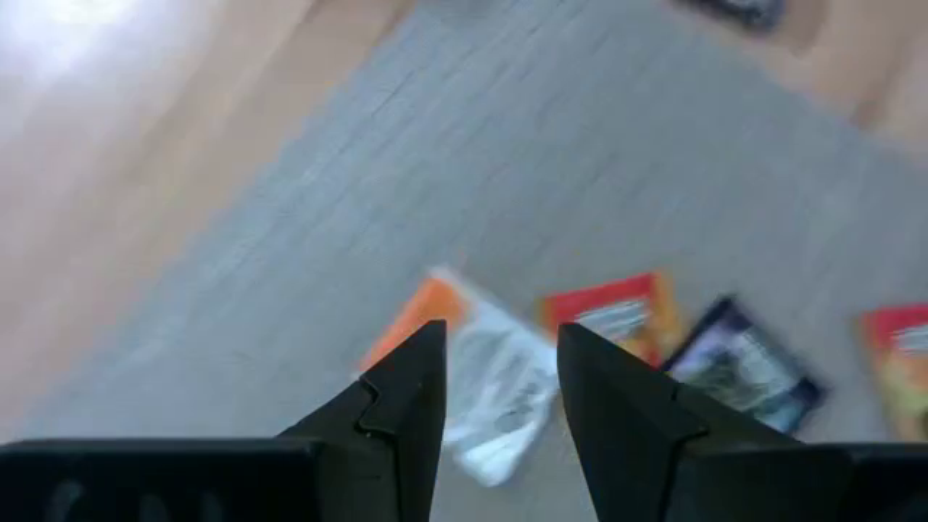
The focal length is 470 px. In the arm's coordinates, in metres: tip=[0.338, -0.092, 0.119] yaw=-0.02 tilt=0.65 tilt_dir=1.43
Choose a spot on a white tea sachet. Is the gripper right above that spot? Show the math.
White tea sachet: pixel (493, 383)
Going straight down, the gripper lands at: (468, 378)
Error right in the picture ≈ 0.012 m
Error up in the picture ≈ -0.003 m
Picture right, in the arm's axes = (cos(yaw), sin(yaw)) = (cos(-0.02), sin(-0.02)) = (1.000, -0.020)
Picture up, in the arm's axes = (-sin(yaw), cos(yaw)) = (0.020, 1.000)
Move = error right × picture right + error up × picture up = 0.012 × (1.000, -0.020) + (-0.003) × (0.020, 1.000) = (0.012, -0.003) m
New position = tip + move = (0.338, -0.092) + (0.012, -0.003) = (0.350, -0.095) m
Length of the move = √(0.012² + (-0.003)²) = 0.012 m
Lined up (within 0.02 m)? 0.012 < 0.02, so yes
